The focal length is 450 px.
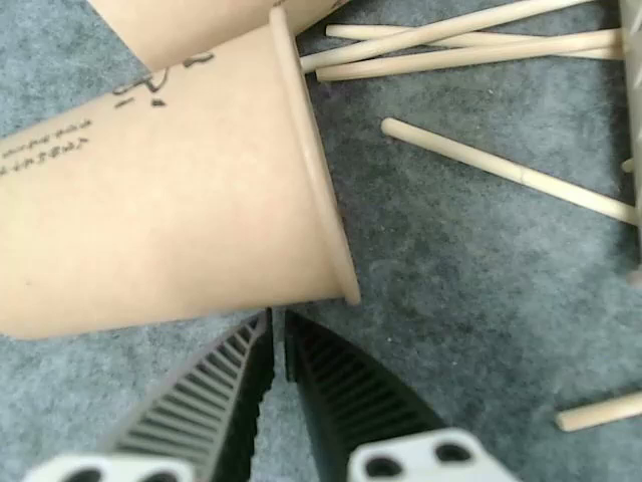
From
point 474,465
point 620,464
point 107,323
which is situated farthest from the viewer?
point 620,464

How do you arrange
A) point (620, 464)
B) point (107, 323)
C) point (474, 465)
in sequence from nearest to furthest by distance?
1. point (474, 465)
2. point (107, 323)
3. point (620, 464)

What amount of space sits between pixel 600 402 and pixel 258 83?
0.433ft

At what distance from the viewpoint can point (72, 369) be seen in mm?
138

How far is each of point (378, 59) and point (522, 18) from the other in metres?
0.053

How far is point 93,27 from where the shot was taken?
160 mm

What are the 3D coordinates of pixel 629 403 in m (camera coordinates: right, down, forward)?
(0.090, 0.047, 0.132)

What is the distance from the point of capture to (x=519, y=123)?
0.151 meters

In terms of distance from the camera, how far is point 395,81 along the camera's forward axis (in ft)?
0.505

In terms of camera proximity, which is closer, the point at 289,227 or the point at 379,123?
the point at 289,227

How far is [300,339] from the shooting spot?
11.4 centimetres

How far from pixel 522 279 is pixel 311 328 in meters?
0.070

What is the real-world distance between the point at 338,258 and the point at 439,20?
113 mm

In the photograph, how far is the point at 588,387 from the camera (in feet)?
0.445

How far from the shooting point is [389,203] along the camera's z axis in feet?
0.481

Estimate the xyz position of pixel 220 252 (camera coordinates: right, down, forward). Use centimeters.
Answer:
(-1.9, 0.2, 8.8)

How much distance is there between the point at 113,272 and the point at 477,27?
13.3 cm

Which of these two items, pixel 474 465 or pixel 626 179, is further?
pixel 626 179

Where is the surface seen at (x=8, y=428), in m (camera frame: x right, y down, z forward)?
(-0.093, 0.056, 0.136)

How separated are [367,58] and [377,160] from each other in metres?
0.034

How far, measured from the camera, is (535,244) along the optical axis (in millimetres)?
144

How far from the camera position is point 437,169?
0.148 meters
